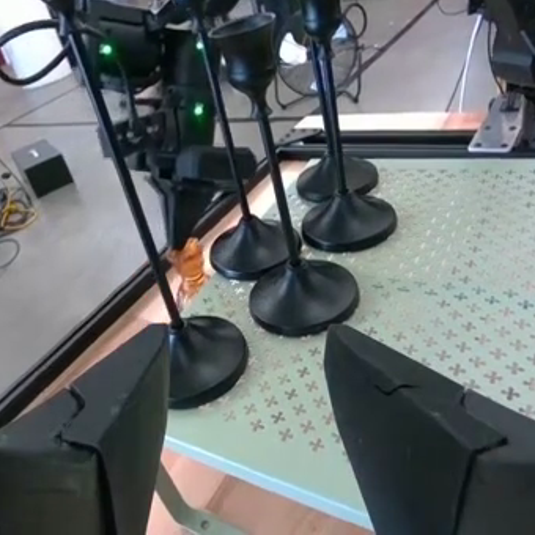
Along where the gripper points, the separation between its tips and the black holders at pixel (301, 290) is 18.5 centimetres.
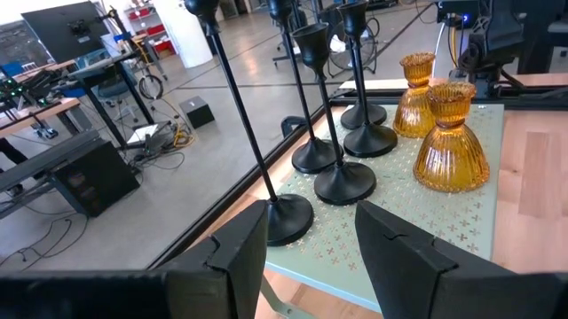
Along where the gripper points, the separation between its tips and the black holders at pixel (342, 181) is 18.3 centimetres.
